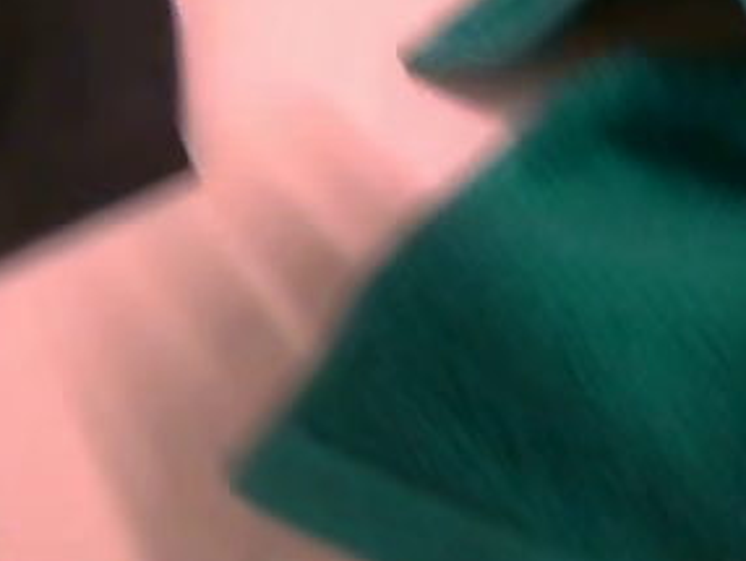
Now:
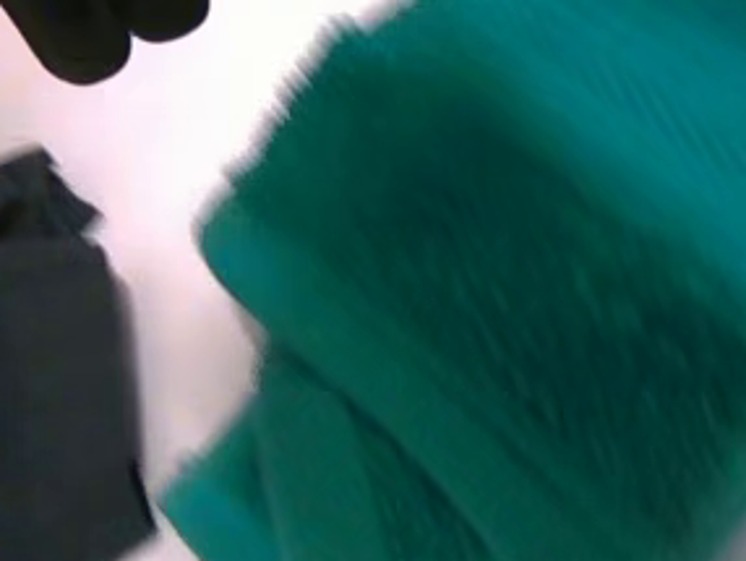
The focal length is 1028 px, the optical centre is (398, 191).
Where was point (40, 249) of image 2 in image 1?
out of view
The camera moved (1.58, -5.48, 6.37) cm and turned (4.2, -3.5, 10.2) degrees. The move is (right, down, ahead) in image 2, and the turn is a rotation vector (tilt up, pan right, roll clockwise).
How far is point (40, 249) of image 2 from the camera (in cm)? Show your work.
Match in image 1: out of view, so can't triangulate
Depth by eye ≈ 29.1 cm
